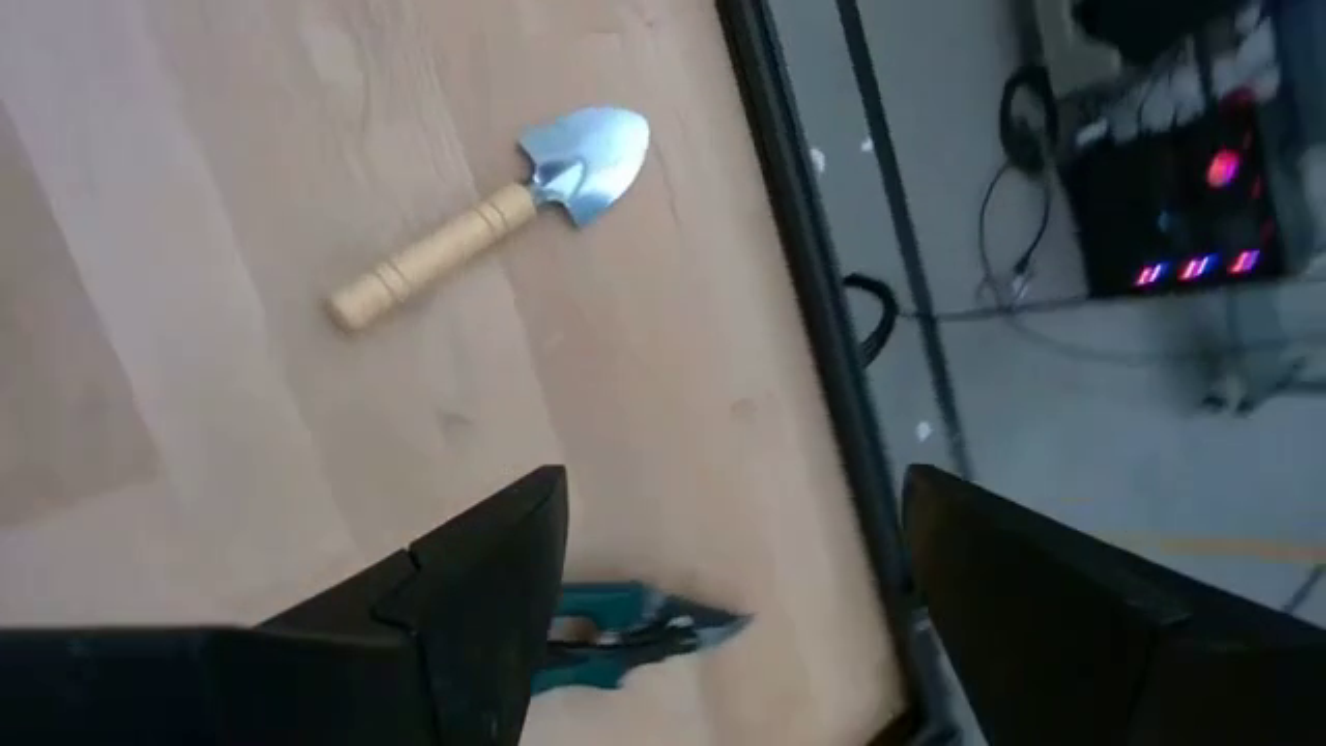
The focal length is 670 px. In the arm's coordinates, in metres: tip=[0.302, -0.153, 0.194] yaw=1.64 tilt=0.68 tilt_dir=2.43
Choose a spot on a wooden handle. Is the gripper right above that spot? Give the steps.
Wooden handle: at (421, 266)
Going straight down, the gripper lands at: (458, 466)
Offset right in the picture ≈ -0.020 m
Offset up in the picture ≈ 0.082 m
Picture right, in the arm's axes = (cos(yaw), sin(yaw)) = (cos(1.64), sin(1.64)) = (-0.069, 0.998)
Picture up, in the arm's axes = (-sin(yaw), cos(yaw)) = (-0.998, -0.069)
Move = offset right × picture right + offset up × picture up = -0.020 × (-0.069, 0.998) + 0.082 × (-0.998, -0.069) = (-0.080, -0.026) m
Target = tip + move = (0.302, -0.153) + (-0.080, -0.026) = (0.222, -0.179) m
Distance to move = √((-0.080)² + (-0.026)²) = 0.084 m
Lined up (within 0.02 m)? 0.084 ≥ 0.02, so no
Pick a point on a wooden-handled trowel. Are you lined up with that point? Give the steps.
Wooden-handled trowel: at (587, 148)
Going straight down, the gripper lands at: (458, 466)
Offset right in the picture ≈ 0.051 m
Offset up in the picture ≈ 0.149 m
Picture right, in the arm's axes = (cos(yaw), sin(yaw)) = (cos(1.64), sin(1.64)) = (-0.069, 0.998)
Picture up, in the arm's axes = (-sin(yaw), cos(yaw)) = (-0.998, -0.069)
Move = offset right × picture right + offset up × picture up = 0.051 × (-0.069, 0.998) + 0.149 × (-0.998, -0.069) = (-0.152, 0.041) m
Target = tip + move = (0.302, -0.153) + (-0.152, 0.041) = (0.150, -0.112) m
Distance to move = √((-0.152)² + 0.041²) = 0.157 m
Lined up (within 0.02 m)? 0.157 ≥ 0.02, so no
